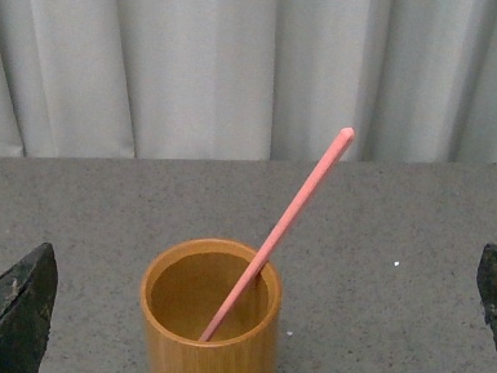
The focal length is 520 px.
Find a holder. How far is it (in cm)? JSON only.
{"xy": [211, 343], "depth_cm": 26.0}
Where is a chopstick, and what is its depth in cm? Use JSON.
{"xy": [282, 227], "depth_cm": 28.8}
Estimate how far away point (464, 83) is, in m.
0.61
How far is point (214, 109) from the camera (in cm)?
60.6
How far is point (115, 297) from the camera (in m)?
0.45
